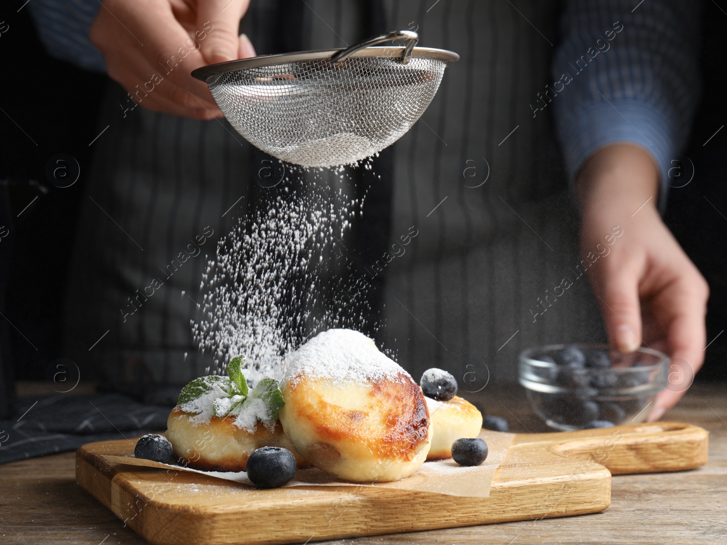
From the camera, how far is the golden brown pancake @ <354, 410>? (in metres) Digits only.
0.448
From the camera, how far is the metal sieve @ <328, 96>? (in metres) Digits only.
0.521
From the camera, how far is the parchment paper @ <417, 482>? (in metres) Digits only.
0.448
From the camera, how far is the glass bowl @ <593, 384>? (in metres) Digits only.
0.597
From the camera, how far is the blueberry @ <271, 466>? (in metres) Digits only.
0.435
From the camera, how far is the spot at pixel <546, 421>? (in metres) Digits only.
0.611
